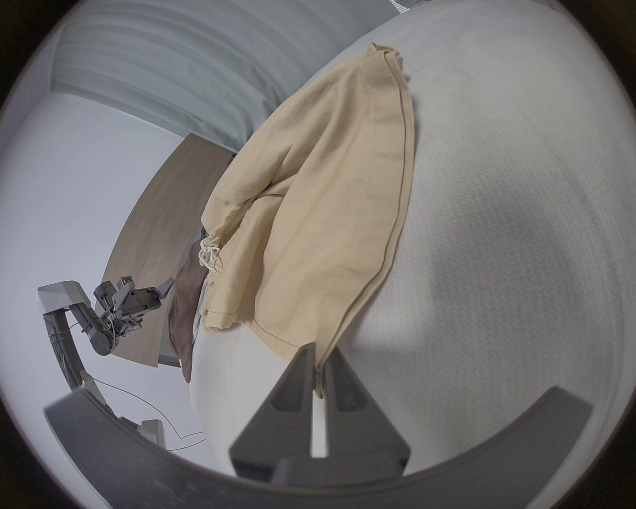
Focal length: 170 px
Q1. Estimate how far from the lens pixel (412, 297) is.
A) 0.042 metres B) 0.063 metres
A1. B) 0.063 metres

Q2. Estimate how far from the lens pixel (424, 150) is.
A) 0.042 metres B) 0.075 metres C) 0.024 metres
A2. B) 0.075 metres

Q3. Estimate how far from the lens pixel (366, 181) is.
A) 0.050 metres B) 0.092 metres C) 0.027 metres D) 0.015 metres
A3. B) 0.092 metres

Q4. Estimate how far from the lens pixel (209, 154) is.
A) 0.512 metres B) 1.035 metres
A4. B) 1.035 metres

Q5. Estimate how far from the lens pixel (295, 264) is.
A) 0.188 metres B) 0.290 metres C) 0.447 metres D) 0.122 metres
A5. D) 0.122 metres

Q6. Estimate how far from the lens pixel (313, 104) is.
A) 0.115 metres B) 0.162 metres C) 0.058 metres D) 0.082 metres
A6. A) 0.115 metres

